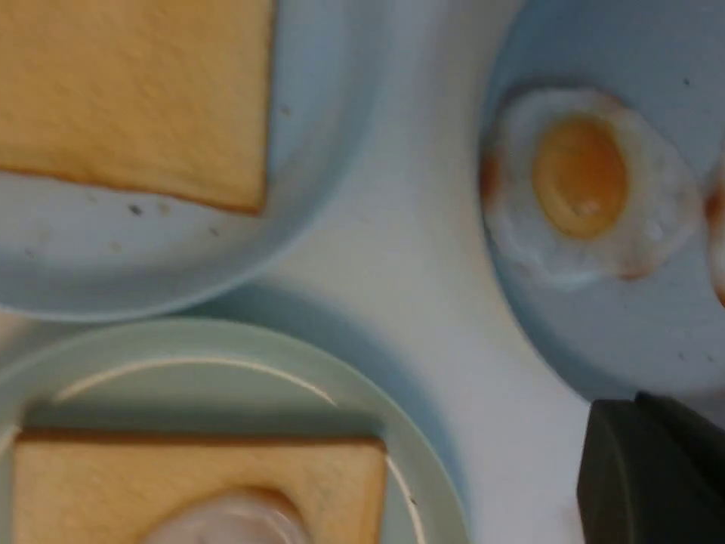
How far back from the lens is the toast at pixel (69, 91), in centimeters? Format: JSON

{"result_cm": 19.2}

Depth to the spot at (449, 493), please. [centimeters] Format: JSON

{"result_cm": 23.4}

Nearer to camera: the spot at (43, 452), or the spot at (527, 362)? Format: JSON

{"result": "spot at (43, 452)"}

Between the spot at (445, 448) and the spot at (478, 465), what's the distance, in centimeters? Format: JSON

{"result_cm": 1.4}

Give me the depth of the spot at (548, 151). [centimeters] Format: JSON

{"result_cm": 23.4}

Compute the depth of the spot at (478, 465) in camera coordinates. [centimeters] Format: JSON

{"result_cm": 24.5}

